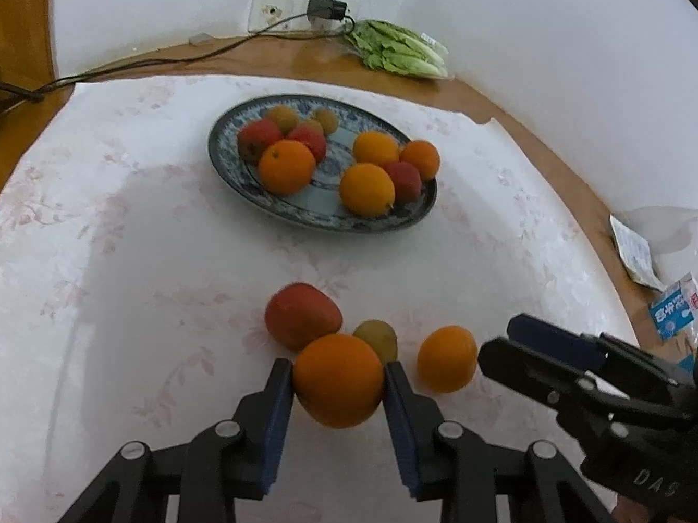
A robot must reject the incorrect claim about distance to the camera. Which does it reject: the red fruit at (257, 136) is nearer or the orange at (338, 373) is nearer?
The red fruit is nearer.

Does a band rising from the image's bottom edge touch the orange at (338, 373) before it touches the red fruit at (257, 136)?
Yes.

